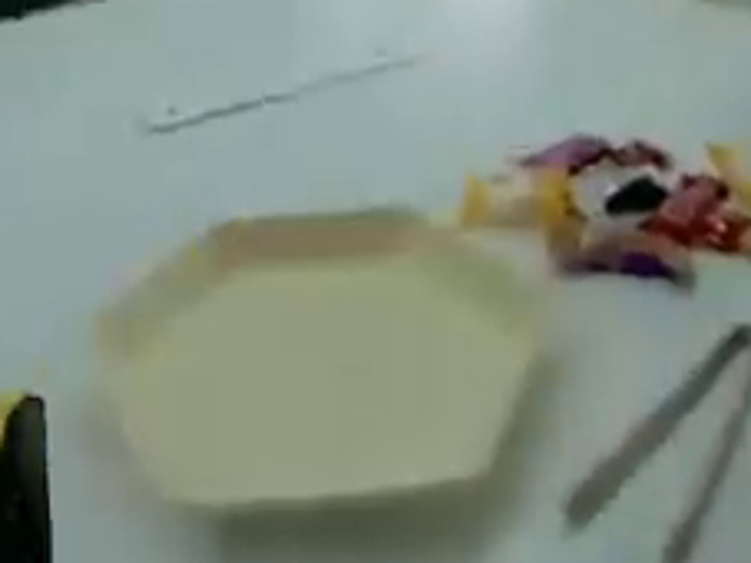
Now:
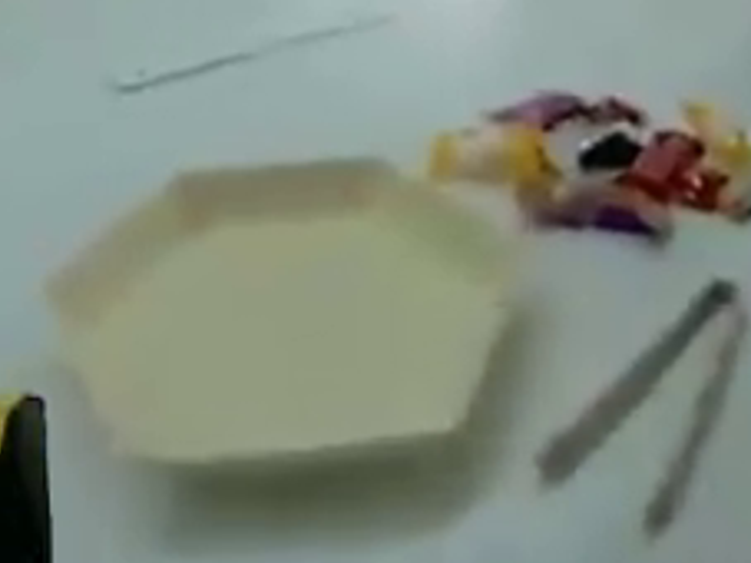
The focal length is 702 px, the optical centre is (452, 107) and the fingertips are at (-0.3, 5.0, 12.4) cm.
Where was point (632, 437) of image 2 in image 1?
[653, 479]
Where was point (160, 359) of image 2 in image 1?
[195, 405]
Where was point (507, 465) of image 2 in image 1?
[532, 507]
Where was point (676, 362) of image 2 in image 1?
[697, 406]
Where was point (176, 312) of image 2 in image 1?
[211, 359]
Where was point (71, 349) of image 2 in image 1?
[106, 395]
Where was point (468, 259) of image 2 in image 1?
[496, 307]
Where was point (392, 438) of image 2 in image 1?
[419, 484]
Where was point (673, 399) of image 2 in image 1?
[693, 441]
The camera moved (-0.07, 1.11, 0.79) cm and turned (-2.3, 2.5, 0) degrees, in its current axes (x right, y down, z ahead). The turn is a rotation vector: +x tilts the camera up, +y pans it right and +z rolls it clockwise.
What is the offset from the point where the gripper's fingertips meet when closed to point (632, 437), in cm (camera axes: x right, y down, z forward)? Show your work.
In image 1: (653, 479)
Lens distortion: too large to triangulate
Estimated depth ≈ 25.1 cm
Right of the camera ≈ 7.2 cm
Down from the camera ≈ 13.1 cm
Offset = (right, down, depth) - fingertips = (7.2, 13.1, 25.1) - (-0.3, 5.0, 12.4) = (7.5, 8.1, 12.7) cm
Between the fingers? no
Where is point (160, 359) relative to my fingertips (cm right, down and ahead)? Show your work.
In image 1: (195, 405)
Lens distortion: too large to triangulate
Estimated depth ≈ 27.8 cm
Right of the camera ≈ -13.0 cm
Down from the camera ≈ 11.2 cm
Offset = (right, down, depth) - fingertips = (-13.0, 11.2, 27.8) - (-0.3, 5.0, 12.4) = (-12.7, 6.2, 15.4) cm
Between the fingers? no
